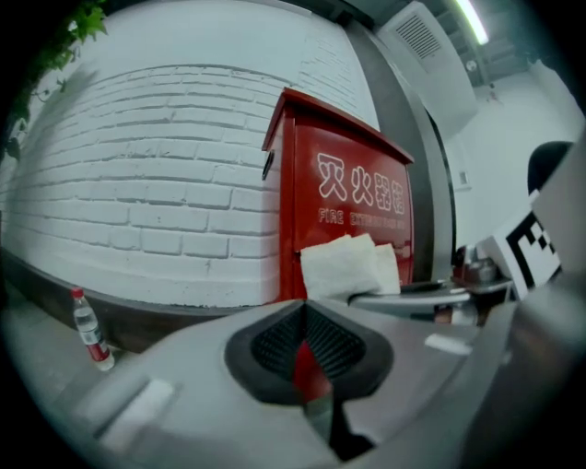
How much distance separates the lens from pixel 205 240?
1.079 feet

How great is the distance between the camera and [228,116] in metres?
0.334

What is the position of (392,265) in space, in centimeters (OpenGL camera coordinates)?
(9.9, -3.2, -11.8)

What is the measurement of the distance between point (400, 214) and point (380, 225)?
0.274ft

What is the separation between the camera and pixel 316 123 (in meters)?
0.182

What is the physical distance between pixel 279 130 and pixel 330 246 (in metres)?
0.188

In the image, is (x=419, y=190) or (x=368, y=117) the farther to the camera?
(x=368, y=117)

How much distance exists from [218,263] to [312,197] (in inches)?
12.03

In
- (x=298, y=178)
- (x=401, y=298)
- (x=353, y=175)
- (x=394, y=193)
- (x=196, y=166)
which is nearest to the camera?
(x=401, y=298)

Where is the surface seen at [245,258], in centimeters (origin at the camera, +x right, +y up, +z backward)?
(-13.0, -6.6, -36.7)

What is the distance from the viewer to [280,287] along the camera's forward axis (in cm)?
16.3

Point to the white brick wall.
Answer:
(163, 181)

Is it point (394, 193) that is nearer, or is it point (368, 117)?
point (394, 193)

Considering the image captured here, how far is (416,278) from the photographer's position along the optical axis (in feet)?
1.316

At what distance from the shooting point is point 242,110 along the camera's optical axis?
0.348 meters

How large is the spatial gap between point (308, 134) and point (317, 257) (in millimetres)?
175

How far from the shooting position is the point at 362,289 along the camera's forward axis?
11.2cm

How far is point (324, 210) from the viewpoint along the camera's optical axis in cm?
17.7
